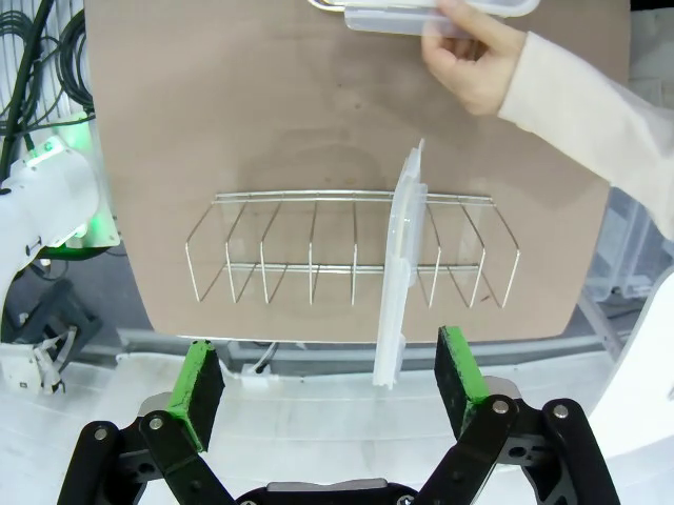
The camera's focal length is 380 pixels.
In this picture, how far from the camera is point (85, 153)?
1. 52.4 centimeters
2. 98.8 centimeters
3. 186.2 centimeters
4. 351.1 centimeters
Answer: 1. 52.4 centimeters
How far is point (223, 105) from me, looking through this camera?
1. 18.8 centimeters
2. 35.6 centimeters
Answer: 2. 35.6 centimeters
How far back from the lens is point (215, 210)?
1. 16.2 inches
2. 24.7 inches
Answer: 1. 16.2 inches
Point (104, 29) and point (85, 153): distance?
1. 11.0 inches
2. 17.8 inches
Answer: 1. 11.0 inches
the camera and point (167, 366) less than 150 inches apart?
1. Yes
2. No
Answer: 1. Yes
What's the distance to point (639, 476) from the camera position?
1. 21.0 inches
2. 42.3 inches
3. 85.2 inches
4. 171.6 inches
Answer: 2. 42.3 inches
